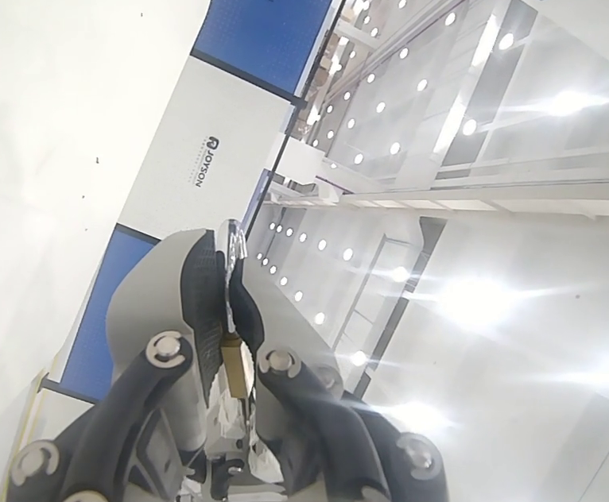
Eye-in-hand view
lens-to-spot at column 465, row 324 distance:
405 cm.
the spot at column 548, row 156 camera range:
398 cm.
which nearer the spot at column 471, row 426 or the spot at column 388, row 354:
The spot at column 471, row 426.
lens-to-spot at column 67, row 388 distance:
297 cm.
depth to the spot at column 219, row 5:
296 cm.
distance from camera to the spot at column 180, row 175:
303 cm.
